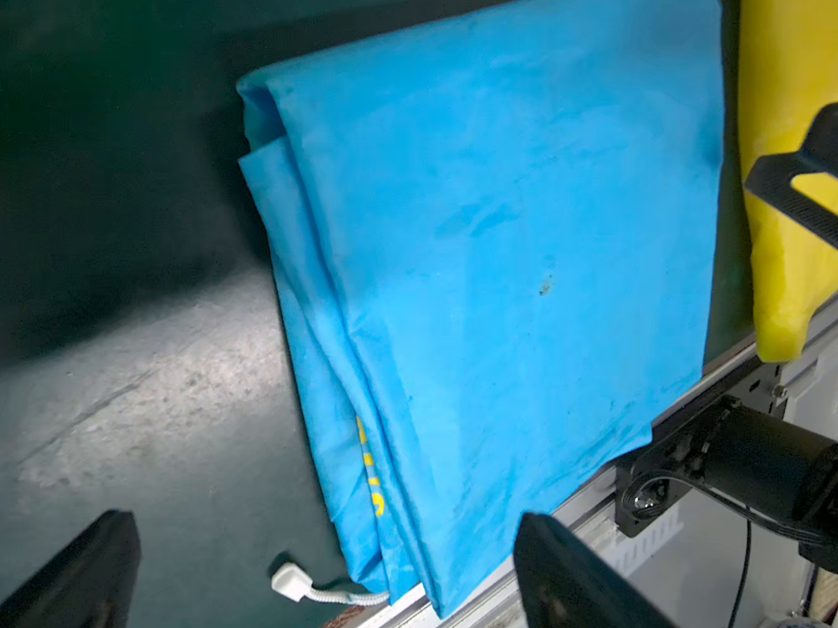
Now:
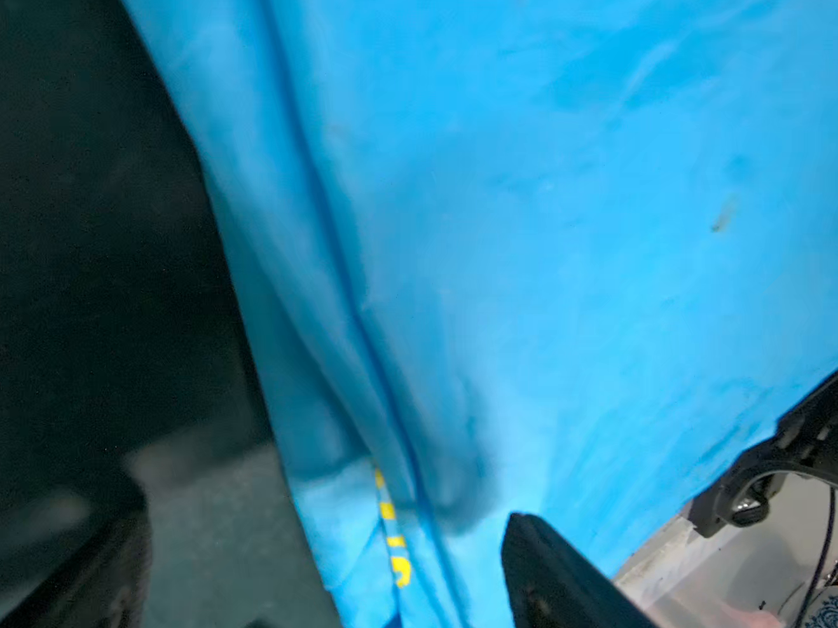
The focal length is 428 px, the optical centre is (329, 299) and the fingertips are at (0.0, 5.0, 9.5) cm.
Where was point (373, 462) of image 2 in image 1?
[359, 427]
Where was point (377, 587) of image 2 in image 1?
[364, 519]
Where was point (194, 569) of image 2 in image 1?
[251, 504]
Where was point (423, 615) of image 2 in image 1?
[394, 543]
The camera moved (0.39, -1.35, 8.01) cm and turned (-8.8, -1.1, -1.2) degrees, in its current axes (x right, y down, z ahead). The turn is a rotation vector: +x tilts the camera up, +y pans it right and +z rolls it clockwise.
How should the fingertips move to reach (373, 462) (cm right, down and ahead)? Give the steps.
Match in image 1: (359, 427)
Lens distortion: small
Corrected for the turn = (359, 427) rotated by (8.8, 1.1, 1.2) degrees = (364, 359)
Disparity in y = 359 - 462 = -103 px
Pixels from centre = 359 - 299 = 60 px
Depth = (focal length × move down - pixels from centre × move ahead) / disparity = (428 × (-1.35) - 60 × 8.01) / (-103) = (-577.8 - 480.6) / (-103) = -1058.4 / (-103) = 10.3 cm
Right of the camera ≈ 1.1 cm
Down from the camera ≈ 3.7 cm
From the fingertips = (right, down, depth) - fingertips = (1.1, 3.7, 10.3) - (0.0, 5.0, 9.5) = (1.1, -1.3, 0.8) cm
Between the fingers? maybe
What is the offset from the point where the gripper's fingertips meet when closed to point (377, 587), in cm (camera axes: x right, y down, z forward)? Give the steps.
Match in image 1: (364, 519)
Lens distortion: small
Corrected for the turn = (364, 519) rotated by (8.8, 1.1, 1.2) degrees = (366, 442)
Disparity in y = 442 - 587 = -145 px
Pixels from centre = 442 - 299 = 143 px
Depth = (focal length × move down - pixels from centre × move ahead) / disparity = (428 × (-1.35) - 143 × 8.01) / (-145) = (-577.8 - 1145.43) / (-145) = -1723.23 / (-145) = 11.9 cm
Right of the camera ≈ 1.3 cm
Down from the camera ≈ 7.5 cm
From the fingertips = (right, down, depth) - fingertips = (1.3, 7.5, 11.9) - (0.0, 5.0, 9.5) = (1.3, 2.5, 2.4) cm
Between the fingers? no
